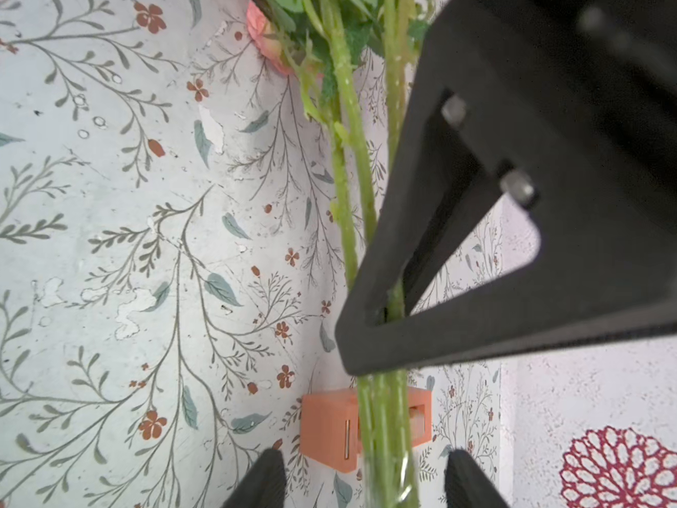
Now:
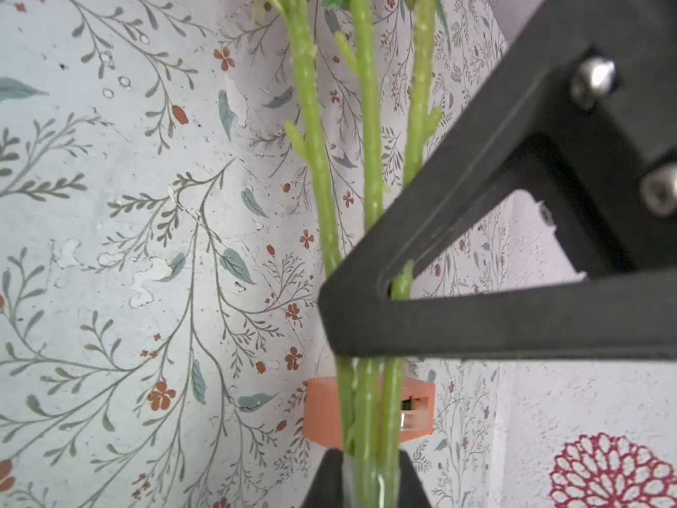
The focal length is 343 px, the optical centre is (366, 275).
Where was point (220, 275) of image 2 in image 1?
[205, 300]
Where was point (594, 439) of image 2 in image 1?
[601, 433]
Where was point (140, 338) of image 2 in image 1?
[128, 369]
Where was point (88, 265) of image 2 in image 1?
[72, 302]
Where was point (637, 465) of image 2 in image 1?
[646, 456]
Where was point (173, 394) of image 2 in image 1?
[165, 422]
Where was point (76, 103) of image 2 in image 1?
[52, 147]
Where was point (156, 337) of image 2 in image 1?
[144, 367]
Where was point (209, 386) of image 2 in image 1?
[201, 411]
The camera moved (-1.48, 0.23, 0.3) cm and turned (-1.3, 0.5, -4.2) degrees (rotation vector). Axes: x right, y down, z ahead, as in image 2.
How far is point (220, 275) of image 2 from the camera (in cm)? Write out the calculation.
Same point in image 1: (205, 300)
Lens distortion: small
Corrected for the turn = (205, 300) rotated by (1.3, -0.5, 4.2) degrees = (200, 280)
Parallax in x = 200 − 220 = -20 px
Pixels from centre = 200 − 366 = -166 px
Depth = (focal length × move right − pixels from centre × move ahead) / parallax = (343 × (-1.48) − (-166) × 0.3) / (-20) = (-507.64 − (-49.8)) / (-20) = -457.84 / (-20) = 22.9 cm
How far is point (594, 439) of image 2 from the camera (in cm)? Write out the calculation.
Same point in image 1: (601, 433)
Lens distortion: small, but non-square pixels can throw off triangulation
Estimated depth ≈ 51.5 cm
